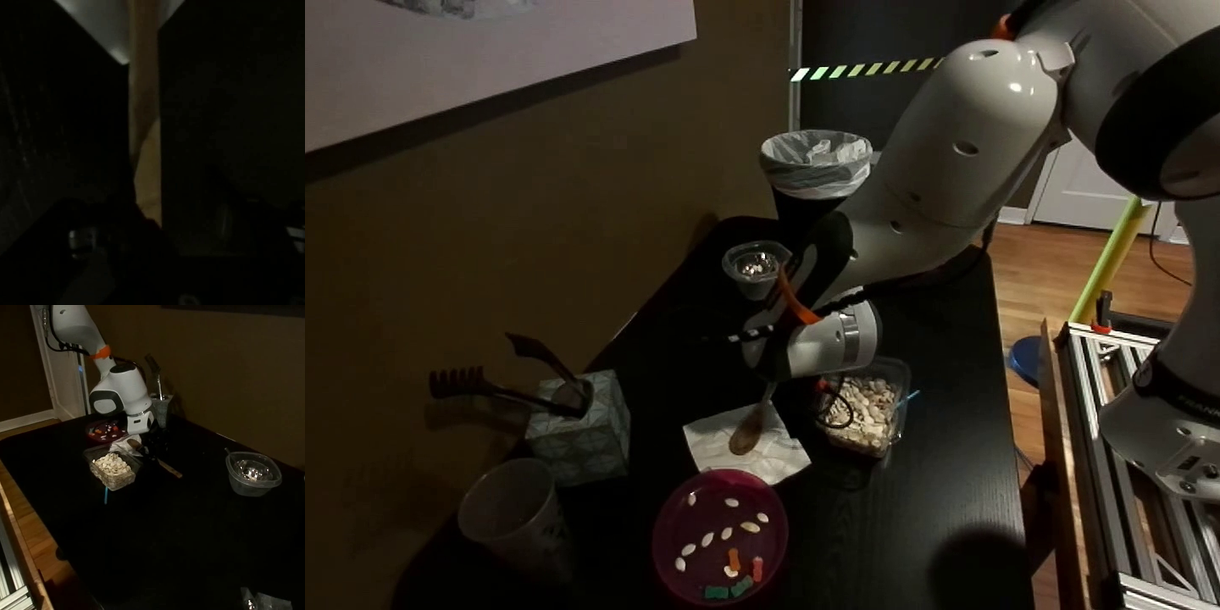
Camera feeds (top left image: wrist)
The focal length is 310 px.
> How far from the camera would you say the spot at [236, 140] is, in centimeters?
approximately 21.2 centimeters
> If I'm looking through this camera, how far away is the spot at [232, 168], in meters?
approximately 0.224 meters
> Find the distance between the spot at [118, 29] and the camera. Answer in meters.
approximately 0.135 meters
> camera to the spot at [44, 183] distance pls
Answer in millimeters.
approximately 155 millimeters
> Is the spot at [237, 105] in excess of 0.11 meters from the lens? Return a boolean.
true
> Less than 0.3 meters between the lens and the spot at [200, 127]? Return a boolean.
true
